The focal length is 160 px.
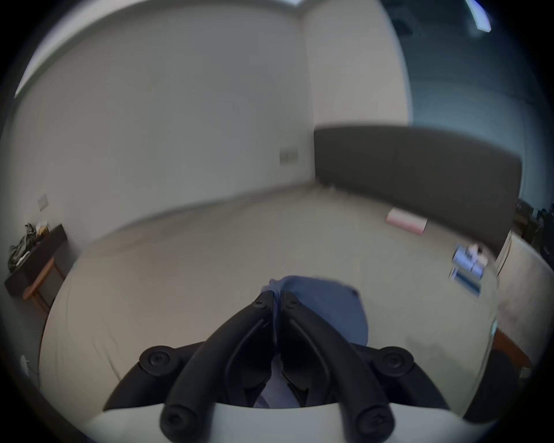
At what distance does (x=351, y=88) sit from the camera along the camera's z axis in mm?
817

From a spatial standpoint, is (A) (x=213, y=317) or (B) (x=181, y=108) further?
(B) (x=181, y=108)

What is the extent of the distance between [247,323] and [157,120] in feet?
3.942

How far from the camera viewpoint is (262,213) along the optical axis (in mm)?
858

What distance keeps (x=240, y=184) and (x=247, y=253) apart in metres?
0.736

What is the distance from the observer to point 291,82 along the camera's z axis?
102.0 cm

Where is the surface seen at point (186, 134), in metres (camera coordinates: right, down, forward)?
(-0.584, -0.563, 0.851)

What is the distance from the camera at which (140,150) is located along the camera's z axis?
735mm

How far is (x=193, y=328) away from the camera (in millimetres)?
300

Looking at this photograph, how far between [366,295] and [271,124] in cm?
121.5

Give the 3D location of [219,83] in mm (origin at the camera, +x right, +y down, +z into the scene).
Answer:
(-394, -943, 802)

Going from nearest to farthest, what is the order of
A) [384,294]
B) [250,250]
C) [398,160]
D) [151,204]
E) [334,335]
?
[334,335], [384,294], [250,250], [398,160], [151,204]

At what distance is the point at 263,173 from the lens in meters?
1.217

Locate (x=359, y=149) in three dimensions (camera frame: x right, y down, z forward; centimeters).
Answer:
(53.9, -47.7, 92.8)

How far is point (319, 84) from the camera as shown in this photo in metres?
1.018

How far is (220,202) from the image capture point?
3.475ft

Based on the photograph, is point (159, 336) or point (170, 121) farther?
point (170, 121)

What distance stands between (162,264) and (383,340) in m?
0.718

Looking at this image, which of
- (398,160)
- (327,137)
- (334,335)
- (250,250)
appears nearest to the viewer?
(334,335)

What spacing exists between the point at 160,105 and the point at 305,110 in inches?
43.55

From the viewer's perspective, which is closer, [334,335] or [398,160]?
[334,335]

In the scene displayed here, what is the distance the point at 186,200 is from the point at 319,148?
3.620 ft

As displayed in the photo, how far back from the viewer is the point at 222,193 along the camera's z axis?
1.124 meters
